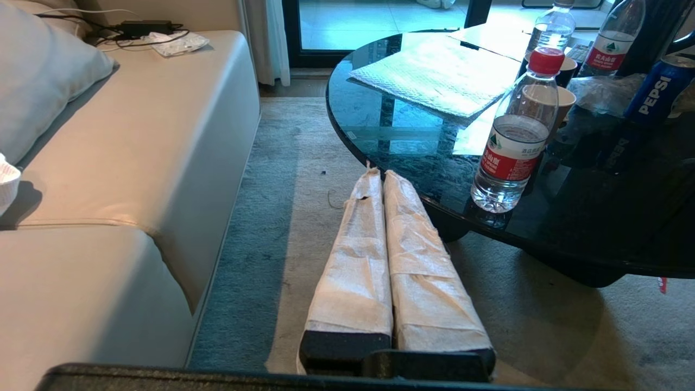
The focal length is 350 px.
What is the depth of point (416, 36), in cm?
102.1
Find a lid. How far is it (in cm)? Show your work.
Location: (546, 58)
Edges: (530, 57), (563, 63)
Size in the image = √((563 - 530)² + (63 - 57)²) = 34 px
Real size ≈ 3.3 cm
Distance = focal length · real size / size in the image = 350 · 3.3 / 34 = 34.0 cm
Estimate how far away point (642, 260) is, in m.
0.431
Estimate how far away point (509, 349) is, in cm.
79.7
